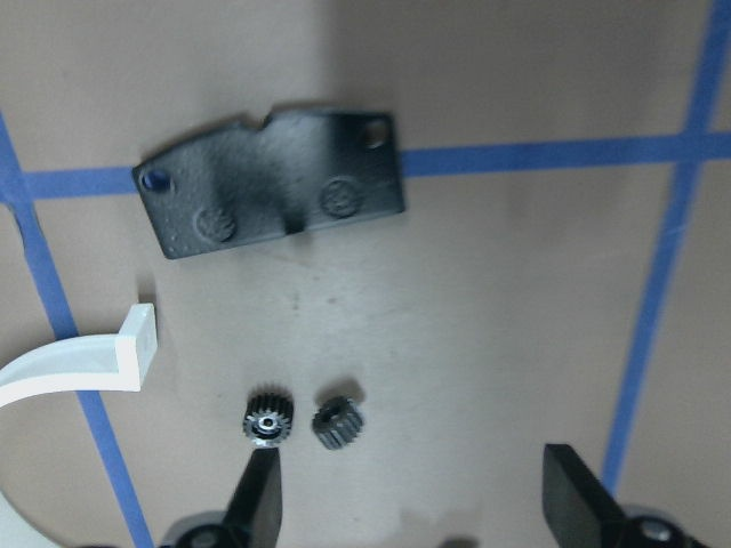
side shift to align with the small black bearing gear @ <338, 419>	left by 26 millimetres
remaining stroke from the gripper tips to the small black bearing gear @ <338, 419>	67 millimetres
